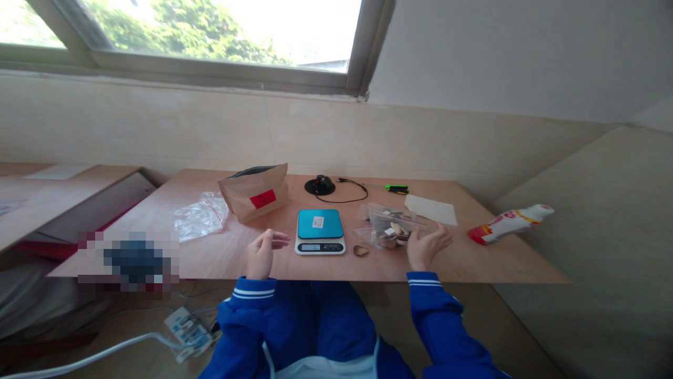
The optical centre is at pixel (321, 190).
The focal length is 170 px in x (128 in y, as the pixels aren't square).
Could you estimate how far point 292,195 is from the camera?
2.112 feet

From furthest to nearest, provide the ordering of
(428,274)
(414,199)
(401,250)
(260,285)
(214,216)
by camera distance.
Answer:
1. (414,199)
2. (214,216)
3. (401,250)
4. (428,274)
5. (260,285)

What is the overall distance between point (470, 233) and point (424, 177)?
1.133 ft

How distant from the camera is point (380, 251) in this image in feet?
1.51

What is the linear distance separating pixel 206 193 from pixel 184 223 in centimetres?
15.3

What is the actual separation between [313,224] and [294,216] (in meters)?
0.09

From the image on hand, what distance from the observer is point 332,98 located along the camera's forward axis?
508 millimetres

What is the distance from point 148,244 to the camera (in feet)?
1.37

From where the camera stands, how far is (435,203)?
64.2cm

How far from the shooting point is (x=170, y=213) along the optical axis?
0.51 meters

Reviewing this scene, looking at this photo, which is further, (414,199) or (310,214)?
(414,199)

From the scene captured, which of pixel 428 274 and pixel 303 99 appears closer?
pixel 428 274

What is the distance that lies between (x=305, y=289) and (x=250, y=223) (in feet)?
0.92

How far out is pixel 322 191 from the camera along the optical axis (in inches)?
25.85

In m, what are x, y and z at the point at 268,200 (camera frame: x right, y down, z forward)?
(-0.151, 0.036, 0.476)

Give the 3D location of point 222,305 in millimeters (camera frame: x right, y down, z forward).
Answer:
(-152, 235, 259)

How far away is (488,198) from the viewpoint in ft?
2.95

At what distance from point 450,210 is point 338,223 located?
442 millimetres

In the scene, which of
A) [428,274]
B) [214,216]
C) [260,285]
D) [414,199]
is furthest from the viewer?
[414,199]

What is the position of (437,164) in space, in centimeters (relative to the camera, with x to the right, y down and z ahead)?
(48.5, -14.6, 69.9)

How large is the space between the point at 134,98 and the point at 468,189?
1.37 m

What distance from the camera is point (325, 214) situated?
52.6 centimetres
